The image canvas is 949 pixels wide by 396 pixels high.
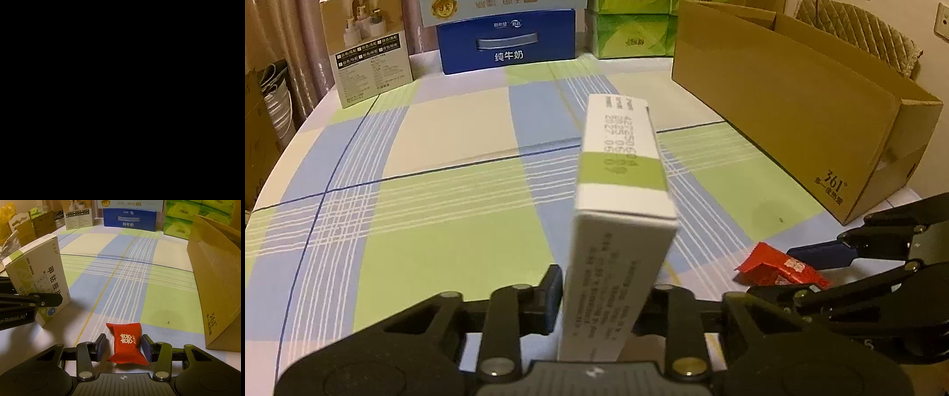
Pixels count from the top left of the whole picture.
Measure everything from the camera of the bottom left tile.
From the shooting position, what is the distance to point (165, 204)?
39.7 centimetres

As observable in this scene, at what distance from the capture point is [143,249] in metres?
0.359

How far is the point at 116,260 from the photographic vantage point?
319mm

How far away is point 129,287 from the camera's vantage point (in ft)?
0.816

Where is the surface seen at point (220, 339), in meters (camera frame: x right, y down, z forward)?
(0.132, 0.052, 0.127)

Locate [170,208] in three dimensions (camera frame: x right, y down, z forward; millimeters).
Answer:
(184, -340, 378)

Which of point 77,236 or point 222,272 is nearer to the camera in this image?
point 222,272

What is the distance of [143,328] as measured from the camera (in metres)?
0.185

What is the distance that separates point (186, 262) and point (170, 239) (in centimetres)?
17.0

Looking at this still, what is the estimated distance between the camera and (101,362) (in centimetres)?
14.9

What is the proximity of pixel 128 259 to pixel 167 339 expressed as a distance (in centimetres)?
22.4

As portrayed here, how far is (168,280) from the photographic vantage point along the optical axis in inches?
10.39

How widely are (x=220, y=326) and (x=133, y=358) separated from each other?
117mm

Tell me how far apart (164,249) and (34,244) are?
35.2 centimetres

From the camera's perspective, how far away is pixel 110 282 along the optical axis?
0.260m

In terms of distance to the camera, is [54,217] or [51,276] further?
[54,217]

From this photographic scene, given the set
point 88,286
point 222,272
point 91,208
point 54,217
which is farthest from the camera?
point 54,217
